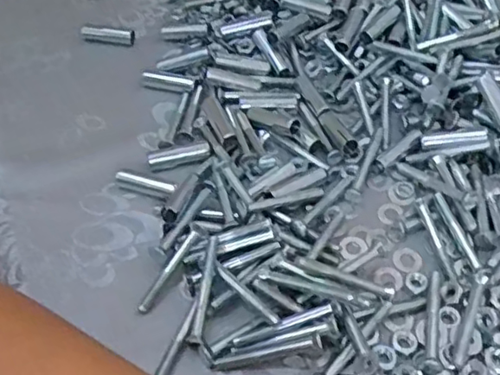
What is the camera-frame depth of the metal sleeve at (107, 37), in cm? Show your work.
Opposite edges: (80, 32), (134, 38)
Real span across the line of sight ~ 4.2 cm
Apparent span = sqrt((134 - 80)**2 + (38 - 32)**2) = 54 px
Focal length ~ 620 px
Depth = focal length * real span / apparent span = 620 * 4.2 / 54 = 48.2 cm
